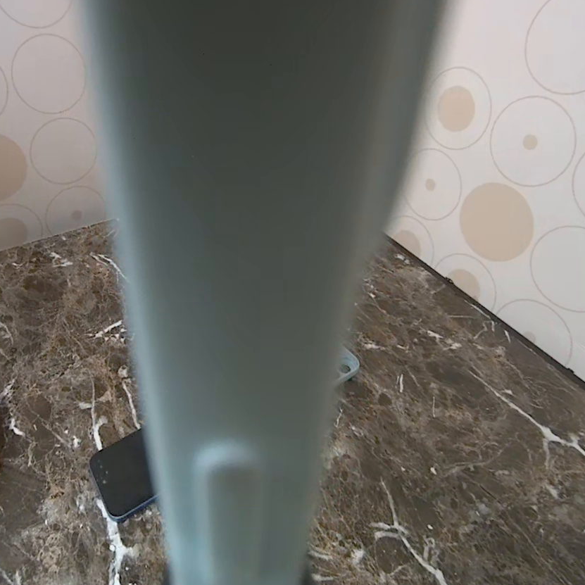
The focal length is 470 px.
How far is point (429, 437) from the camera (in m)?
0.511
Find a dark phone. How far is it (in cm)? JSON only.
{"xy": [118, 465], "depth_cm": 46.4}
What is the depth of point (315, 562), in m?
0.414
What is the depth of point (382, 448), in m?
0.498
